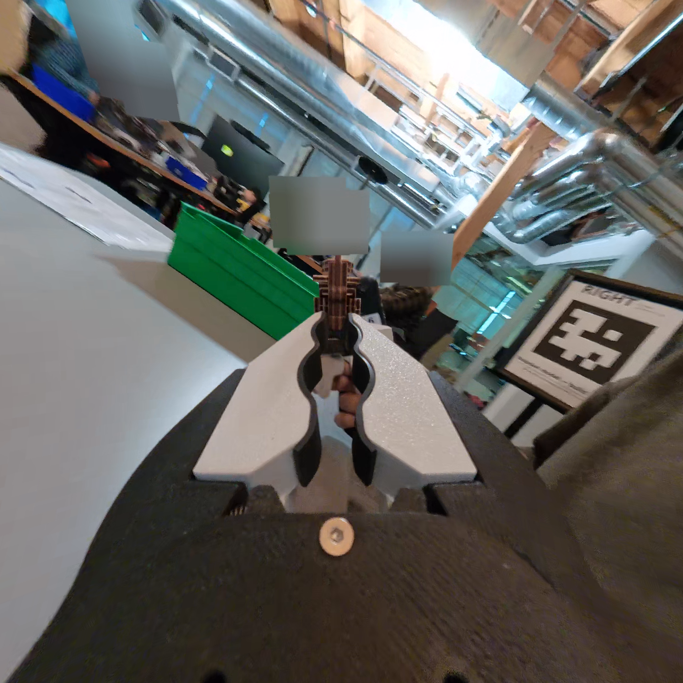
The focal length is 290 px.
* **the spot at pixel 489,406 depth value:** 9.8 feet
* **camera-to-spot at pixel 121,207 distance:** 1.9 feet
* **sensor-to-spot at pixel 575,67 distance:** 7.8 feet
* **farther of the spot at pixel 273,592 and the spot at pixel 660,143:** the spot at pixel 660,143
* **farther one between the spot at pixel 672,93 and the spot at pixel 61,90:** the spot at pixel 672,93
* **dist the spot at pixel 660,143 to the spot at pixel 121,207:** 11.4 feet
